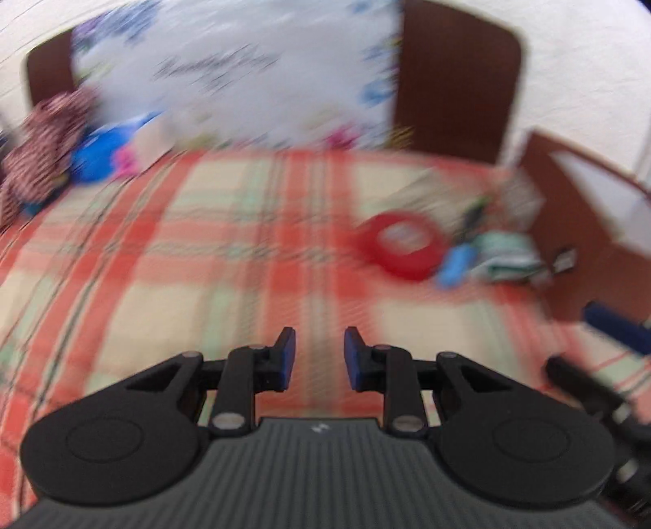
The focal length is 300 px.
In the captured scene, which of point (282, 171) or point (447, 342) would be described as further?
point (282, 171)

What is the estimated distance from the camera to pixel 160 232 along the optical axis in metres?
0.27

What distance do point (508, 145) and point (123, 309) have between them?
55.3 cm

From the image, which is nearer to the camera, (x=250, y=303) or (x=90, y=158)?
(x=250, y=303)

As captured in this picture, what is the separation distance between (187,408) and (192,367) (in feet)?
0.05

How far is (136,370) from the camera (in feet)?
0.55

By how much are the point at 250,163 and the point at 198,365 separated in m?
0.32

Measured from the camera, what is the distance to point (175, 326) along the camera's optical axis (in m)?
0.20

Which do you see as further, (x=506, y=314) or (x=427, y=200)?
(x=427, y=200)

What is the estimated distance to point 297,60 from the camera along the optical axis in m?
0.33

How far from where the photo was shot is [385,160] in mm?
380

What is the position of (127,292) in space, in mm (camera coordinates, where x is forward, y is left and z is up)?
(214, 155, -25)

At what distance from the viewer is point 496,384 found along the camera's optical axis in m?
0.07

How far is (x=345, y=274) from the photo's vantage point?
240mm

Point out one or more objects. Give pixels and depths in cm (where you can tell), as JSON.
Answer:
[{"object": "small blue cylinder", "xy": [457, 265], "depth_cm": 23.7}, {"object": "floral pillow", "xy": [244, 69], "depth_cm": 33.5}, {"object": "white-green packet", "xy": [503, 254], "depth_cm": 23.1}, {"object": "brown open box", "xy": [578, 228]}, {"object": "red tape roll", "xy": [401, 244], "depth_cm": 24.8}, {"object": "plaid bedcover", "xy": [195, 261], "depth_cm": 24.2}]

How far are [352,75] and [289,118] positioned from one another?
0.351 feet

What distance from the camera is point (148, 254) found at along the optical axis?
0.24 meters

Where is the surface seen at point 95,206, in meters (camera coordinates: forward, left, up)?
(0.297, 0.273, 0.070)
